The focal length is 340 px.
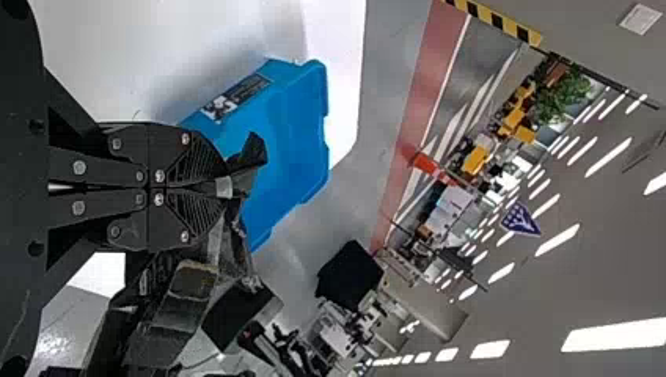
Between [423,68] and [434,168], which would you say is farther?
[434,168]

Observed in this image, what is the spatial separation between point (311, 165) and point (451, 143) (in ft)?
20.688

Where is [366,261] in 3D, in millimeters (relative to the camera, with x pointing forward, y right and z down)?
(4964, 485, 1086)

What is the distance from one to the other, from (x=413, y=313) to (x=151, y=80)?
23.314 feet

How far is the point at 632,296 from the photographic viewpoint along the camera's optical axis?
331.5 centimetres

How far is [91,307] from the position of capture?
1.582 meters

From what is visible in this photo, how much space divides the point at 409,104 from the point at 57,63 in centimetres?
346.4

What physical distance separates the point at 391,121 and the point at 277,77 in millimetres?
3139

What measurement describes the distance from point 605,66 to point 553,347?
3.246m

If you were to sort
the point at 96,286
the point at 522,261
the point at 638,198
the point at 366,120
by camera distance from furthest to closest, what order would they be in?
the point at 522,261 > the point at 638,198 > the point at 366,120 > the point at 96,286

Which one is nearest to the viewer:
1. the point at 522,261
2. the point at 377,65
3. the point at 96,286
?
the point at 96,286

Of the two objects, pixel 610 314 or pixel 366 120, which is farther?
pixel 610 314

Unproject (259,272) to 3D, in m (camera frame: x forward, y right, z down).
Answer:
(3.217, -0.696, 0.809)

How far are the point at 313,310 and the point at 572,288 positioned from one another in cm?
411.2

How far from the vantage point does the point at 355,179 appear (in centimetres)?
366.5

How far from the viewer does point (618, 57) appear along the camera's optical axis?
74.84 inches

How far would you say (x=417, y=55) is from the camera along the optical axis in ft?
9.473

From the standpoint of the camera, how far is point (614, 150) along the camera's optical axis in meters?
5.749

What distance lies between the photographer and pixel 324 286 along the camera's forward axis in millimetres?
4940

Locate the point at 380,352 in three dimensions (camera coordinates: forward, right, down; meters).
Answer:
(7.392, 1.036, 3.621)

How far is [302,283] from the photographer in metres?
4.545

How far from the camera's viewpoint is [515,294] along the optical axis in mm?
5317
